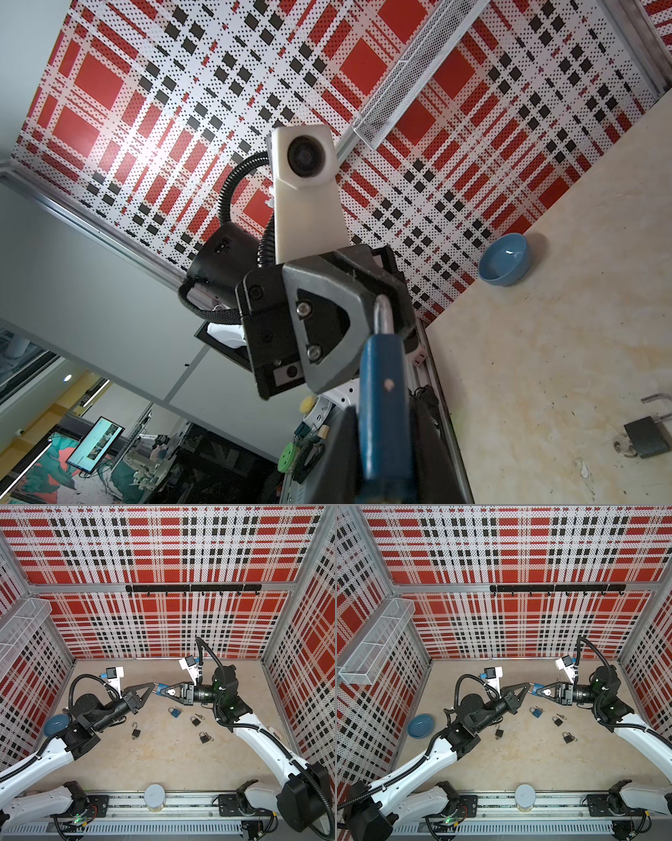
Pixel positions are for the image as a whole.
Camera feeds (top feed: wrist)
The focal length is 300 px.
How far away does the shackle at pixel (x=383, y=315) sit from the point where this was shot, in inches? It's about 4.0in away.
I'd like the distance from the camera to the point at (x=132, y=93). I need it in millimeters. The point at (x=132, y=93) sits about 671mm away.
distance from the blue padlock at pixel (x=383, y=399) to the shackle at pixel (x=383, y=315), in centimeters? Close to 3.0cm.
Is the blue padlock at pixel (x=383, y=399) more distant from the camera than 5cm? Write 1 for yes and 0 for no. 1
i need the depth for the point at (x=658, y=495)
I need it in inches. I'd say 10.0in.
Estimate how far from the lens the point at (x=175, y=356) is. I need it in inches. 36.7in, roughly.
